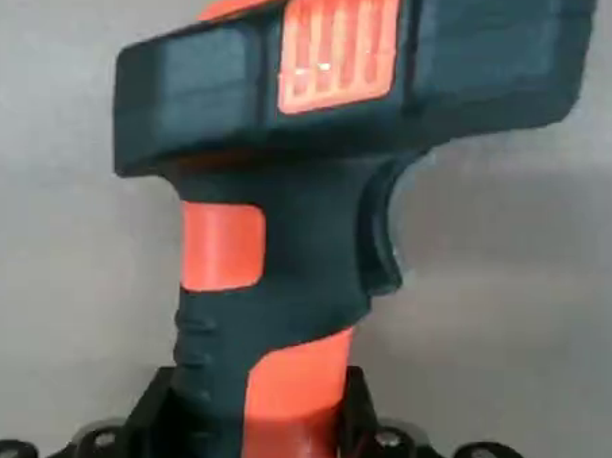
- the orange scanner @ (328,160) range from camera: 4.2 in
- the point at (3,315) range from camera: 6.6 in
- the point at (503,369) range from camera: 6.7 in
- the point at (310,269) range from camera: 4.5 in
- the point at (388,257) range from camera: 4.9 in
